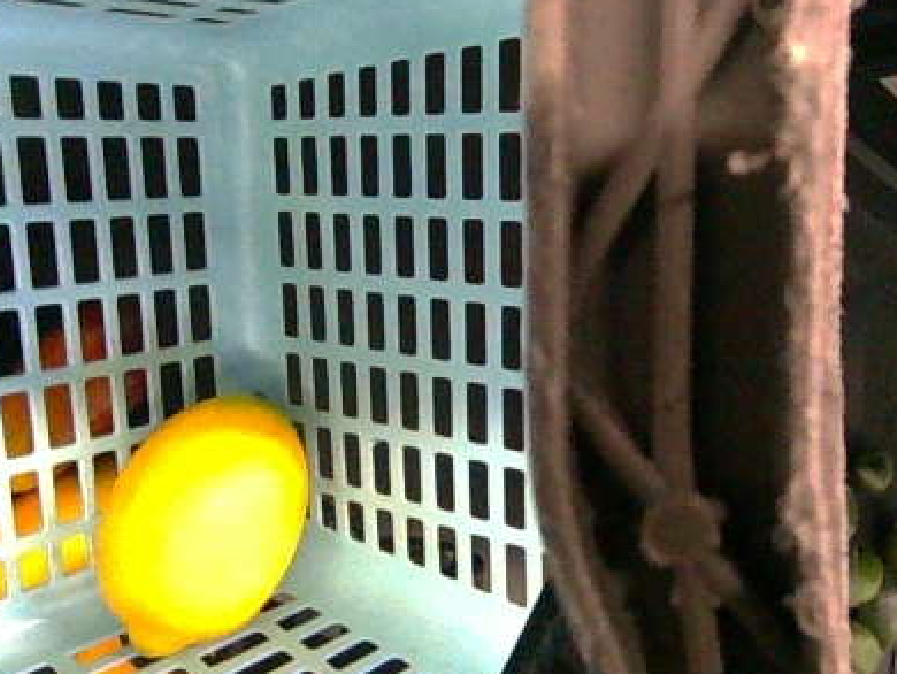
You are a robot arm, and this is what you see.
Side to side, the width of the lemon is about 8 cm.
